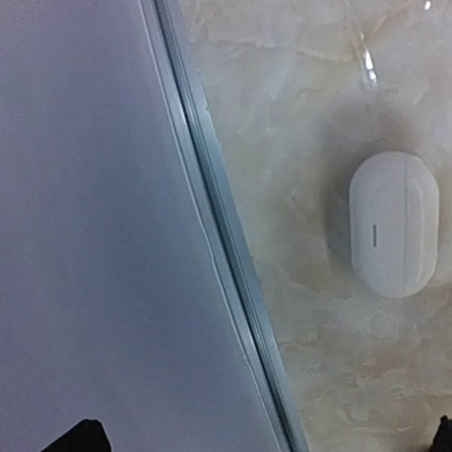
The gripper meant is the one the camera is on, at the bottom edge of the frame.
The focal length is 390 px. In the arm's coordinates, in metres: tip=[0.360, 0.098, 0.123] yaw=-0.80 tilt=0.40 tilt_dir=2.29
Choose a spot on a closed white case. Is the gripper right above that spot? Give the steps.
Closed white case: pixel (394, 221)
Going straight down, the gripper lands at: (354, 279)
Error right in the picture ≈ 0.014 m
Error up in the picture ≈ 0.031 m
Picture right, in the arm's axes = (cos(yaw), sin(yaw)) = (cos(-0.80), sin(-0.80)) = (0.697, -0.717)
Picture up, in the arm's axes = (-sin(yaw), cos(yaw)) = (0.717, 0.697)
Move = error right · picture right + error up · picture up = 0.014 · (0.697, -0.717) + 0.031 · (0.717, 0.697) = (0.032, 0.012) m
New position = tip + move = (0.360, 0.098) + (0.032, 0.012) = (0.392, 0.110) m
Distance to move = √(0.032² + 0.012²) = 0.034 m
Lined up (within 0.02 m)? 0.034 ≥ 0.02, so no
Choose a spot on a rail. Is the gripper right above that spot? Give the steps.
Rail: pixel (238, 264)
Going straight down, the gripper lands at: (354, 279)
Error right in the picture ≈ -0.077 m
Error up in the picture ≈ -0.020 m (measured in the arm's xy plane; from this camera angle, the point appears above the landing spot)
Picture right, in the arm's axes = (cos(yaw), sin(yaw)) = (cos(-0.80), sin(-0.80)) = (0.697, -0.717)
Picture up, in the arm's axes = (-sin(yaw), cos(yaw)) = (0.717, 0.697)
Move = error right · picture right + error up · picture up = -0.077 · (0.697, -0.717) + (-0.020) · (0.717, 0.697) = (-0.068, 0.041) m
New position = tip + move = (0.360, 0.098) + (-0.068, 0.041) = (0.292, 0.139) m
Distance to move = √((-0.068)² + 0.041²) = 0.079 m
Lined up (within 0.02 m)? 0.079 ≥ 0.02, so no
